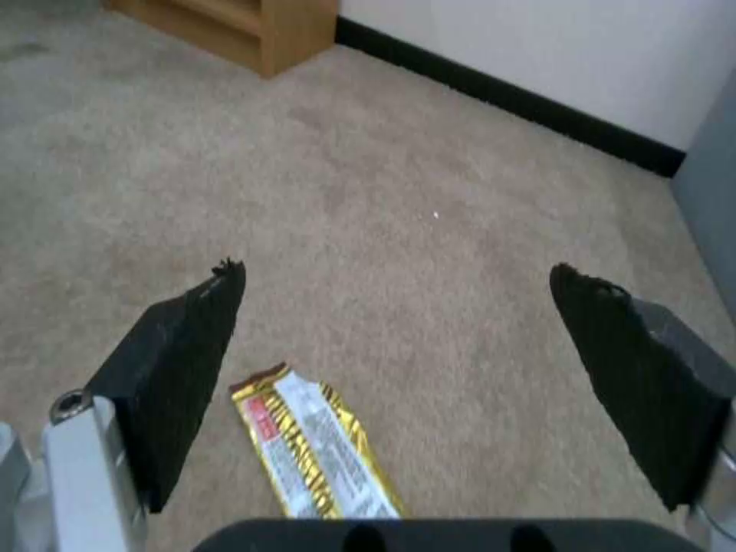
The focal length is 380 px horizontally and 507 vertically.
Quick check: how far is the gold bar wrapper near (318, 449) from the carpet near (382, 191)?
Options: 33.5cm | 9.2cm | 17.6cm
33.5cm
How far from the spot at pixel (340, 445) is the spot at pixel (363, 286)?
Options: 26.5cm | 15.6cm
15.6cm
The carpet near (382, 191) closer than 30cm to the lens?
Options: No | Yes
No
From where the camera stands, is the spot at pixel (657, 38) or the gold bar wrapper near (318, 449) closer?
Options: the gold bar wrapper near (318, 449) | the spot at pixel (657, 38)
the gold bar wrapper near (318, 449)
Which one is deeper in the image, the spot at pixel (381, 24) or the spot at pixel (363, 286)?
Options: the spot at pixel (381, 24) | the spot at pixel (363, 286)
the spot at pixel (381, 24)
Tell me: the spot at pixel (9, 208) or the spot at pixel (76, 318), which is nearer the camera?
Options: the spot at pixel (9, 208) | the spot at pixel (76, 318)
the spot at pixel (76, 318)
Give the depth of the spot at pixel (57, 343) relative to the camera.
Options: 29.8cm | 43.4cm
29.8cm
